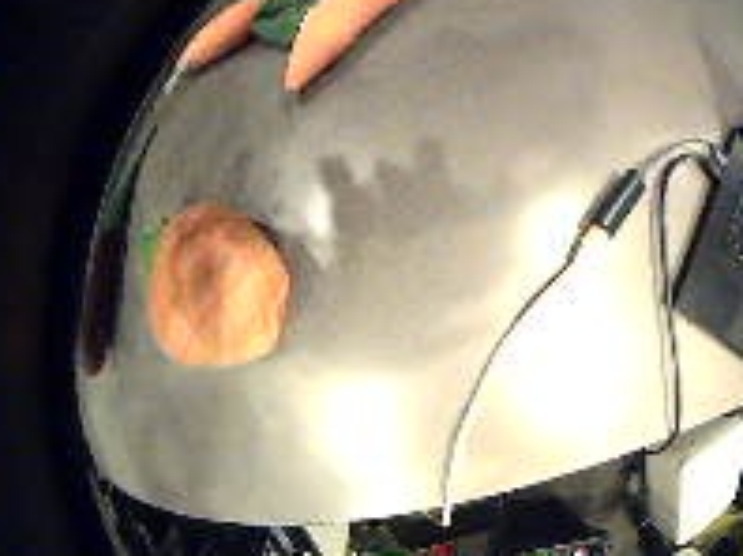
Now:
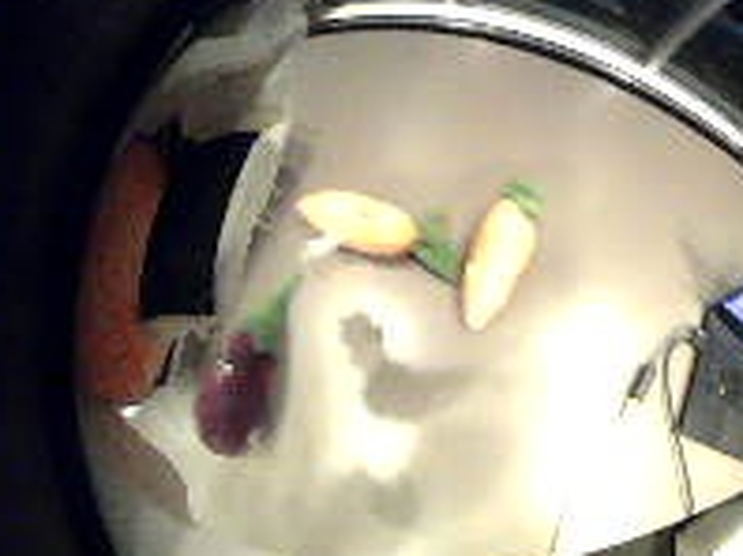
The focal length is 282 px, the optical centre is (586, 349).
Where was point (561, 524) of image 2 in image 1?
[452, 446]
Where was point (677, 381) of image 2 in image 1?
[678, 222]
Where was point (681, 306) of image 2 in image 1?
[695, 109]
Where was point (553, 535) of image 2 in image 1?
[441, 464]
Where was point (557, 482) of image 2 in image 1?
[438, 374]
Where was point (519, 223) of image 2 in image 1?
out of view
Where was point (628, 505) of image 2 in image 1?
[577, 417]
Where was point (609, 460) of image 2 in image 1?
[544, 337]
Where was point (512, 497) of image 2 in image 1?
[355, 399]
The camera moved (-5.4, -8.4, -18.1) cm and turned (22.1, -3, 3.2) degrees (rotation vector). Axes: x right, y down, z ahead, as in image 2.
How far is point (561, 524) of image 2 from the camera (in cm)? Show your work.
Match in image 1: (452, 446)
Lens distortion: too large to triangulate
Estimated depth ≈ 34.2 cm
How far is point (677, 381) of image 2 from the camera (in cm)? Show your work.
Match in image 1: (678, 222)
Lens distortion: too large to triangulate
Estimated depth ≈ 47.5 cm
